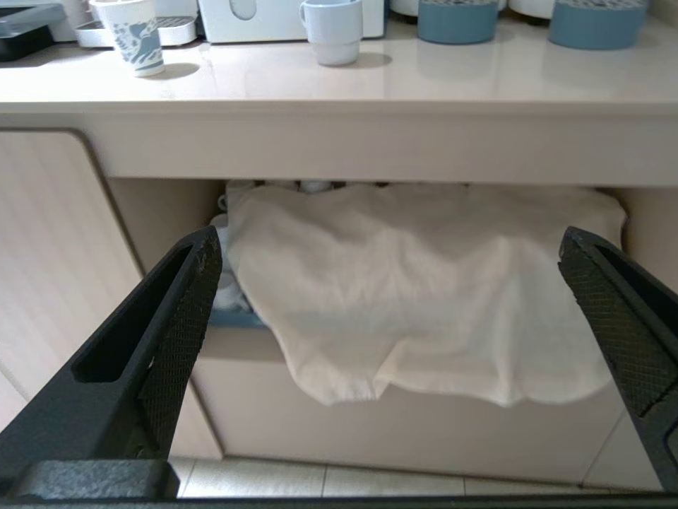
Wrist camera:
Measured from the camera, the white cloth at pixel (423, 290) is 79.3 centimeters away.
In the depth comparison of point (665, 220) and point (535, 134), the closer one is point (535, 134).
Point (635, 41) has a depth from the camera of 62.1 centimeters.
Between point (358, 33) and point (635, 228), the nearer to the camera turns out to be point (358, 33).
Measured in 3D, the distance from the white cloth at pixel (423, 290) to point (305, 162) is 33.8 centimeters.
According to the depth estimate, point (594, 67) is 55.9 centimeters from the camera.
